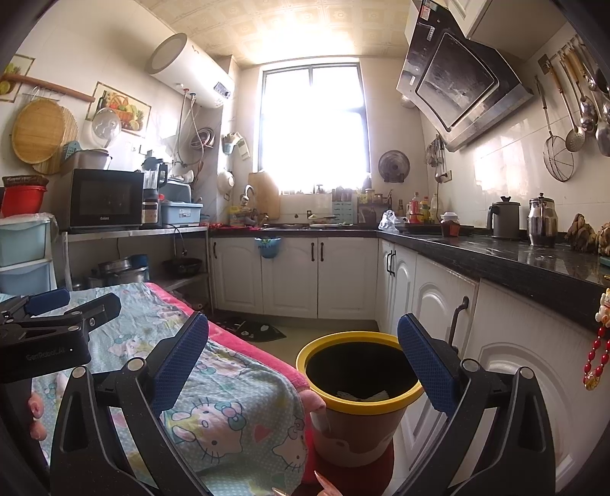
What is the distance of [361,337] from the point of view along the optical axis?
1.737 feet

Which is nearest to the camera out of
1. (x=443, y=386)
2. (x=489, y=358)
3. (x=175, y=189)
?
(x=443, y=386)

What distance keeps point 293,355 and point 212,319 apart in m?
0.78

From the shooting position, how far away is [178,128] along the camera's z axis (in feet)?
5.27

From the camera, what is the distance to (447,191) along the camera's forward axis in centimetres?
147.8

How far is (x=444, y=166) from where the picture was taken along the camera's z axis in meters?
1.49

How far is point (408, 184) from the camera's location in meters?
1.93

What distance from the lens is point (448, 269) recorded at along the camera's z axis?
0.45 meters

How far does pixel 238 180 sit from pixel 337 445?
89.37 inches

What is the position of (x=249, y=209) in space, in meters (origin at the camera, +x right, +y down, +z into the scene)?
(-0.479, -0.365, 2.039)

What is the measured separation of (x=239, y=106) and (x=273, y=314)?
2171mm

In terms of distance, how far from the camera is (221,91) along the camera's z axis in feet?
5.47

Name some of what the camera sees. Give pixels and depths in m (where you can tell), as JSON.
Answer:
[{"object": "black counter", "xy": [515, 260]}, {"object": "dark floor mat", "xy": [256, 330], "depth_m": 1.620}]

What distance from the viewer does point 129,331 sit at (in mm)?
380

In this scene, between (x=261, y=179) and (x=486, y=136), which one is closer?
(x=486, y=136)

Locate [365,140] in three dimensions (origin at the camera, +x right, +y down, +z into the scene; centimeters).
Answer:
(61.5, -108.3, 207.5)

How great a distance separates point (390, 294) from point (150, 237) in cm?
169.1

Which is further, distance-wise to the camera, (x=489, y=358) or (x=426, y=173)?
(x=426, y=173)
